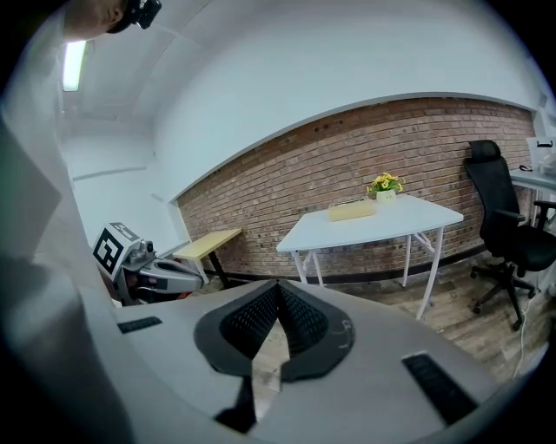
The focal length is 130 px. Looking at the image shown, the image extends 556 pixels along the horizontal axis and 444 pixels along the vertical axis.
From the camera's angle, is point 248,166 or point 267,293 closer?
point 267,293

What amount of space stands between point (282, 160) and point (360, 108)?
2.388 feet

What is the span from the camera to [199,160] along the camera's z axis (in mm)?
1250

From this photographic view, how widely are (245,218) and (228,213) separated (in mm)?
263

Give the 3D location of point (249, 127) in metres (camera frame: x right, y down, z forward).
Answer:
(-0.241, -0.765, 0.926)

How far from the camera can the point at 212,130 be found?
1.07 metres

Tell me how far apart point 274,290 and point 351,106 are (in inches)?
43.19

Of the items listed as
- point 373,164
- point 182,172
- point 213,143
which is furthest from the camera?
point 182,172

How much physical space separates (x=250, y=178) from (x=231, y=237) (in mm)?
625

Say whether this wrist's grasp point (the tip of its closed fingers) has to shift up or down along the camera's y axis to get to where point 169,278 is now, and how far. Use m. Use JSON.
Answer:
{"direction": "down", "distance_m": 0.034}

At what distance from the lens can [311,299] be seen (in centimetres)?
7.0

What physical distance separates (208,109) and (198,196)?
1098 mm

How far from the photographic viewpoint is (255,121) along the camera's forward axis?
2.934 ft

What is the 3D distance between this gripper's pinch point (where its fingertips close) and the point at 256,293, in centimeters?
2.8

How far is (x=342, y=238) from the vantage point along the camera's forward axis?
479 millimetres

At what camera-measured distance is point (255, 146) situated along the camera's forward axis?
102.9cm

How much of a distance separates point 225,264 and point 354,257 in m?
1.68

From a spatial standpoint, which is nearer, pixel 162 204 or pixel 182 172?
pixel 182 172

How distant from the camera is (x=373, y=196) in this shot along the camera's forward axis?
0.84 m

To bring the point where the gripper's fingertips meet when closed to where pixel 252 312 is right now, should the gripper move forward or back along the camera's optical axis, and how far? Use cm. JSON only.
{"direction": "back", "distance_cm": 3.7}

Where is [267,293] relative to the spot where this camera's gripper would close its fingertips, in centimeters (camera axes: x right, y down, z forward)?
(-0.1, -0.2, -2.2)

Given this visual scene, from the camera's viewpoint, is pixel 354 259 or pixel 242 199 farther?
pixel 242 199

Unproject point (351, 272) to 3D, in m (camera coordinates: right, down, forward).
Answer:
(0.675, 0.488, 1.096)

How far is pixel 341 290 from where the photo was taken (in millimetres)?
1071

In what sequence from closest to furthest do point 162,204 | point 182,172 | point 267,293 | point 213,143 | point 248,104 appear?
point 267,293, point 248,104, point 213,143, point 182,172, point 162,204

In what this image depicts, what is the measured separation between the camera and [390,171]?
0.74 m

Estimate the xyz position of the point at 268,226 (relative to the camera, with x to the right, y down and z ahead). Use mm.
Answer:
(-113, 60, 1304)
